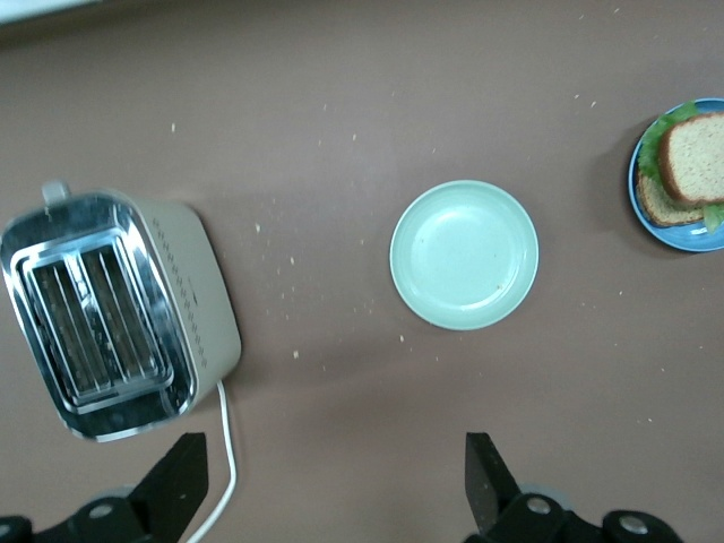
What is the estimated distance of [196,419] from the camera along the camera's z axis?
24.84 inches

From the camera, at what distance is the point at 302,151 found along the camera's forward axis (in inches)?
23.43

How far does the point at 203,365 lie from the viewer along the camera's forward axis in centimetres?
47.1

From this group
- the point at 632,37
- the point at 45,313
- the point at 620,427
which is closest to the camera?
the point at 45,313

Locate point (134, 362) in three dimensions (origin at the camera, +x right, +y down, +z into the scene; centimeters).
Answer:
(-23.8, 8.8, 44.7)

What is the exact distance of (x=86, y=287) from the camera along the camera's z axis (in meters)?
0.433

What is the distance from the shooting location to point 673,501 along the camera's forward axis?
635mm

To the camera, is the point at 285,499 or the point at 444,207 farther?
the point at 285,499

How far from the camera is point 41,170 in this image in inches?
23.65

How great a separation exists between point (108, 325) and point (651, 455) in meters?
0.731

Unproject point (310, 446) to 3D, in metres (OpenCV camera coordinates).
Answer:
(-0.080, 0.246, 0.634)

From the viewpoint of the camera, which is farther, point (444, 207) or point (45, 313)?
point (444, 207)

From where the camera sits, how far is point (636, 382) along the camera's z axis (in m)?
0.619

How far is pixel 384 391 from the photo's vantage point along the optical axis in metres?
0.625

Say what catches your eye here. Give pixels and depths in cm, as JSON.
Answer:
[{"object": "plate", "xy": [677, 236], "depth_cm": 58.7}]

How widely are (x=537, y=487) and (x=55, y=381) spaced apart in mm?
629

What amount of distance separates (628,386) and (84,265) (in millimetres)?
701

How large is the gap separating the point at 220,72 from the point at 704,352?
776mm
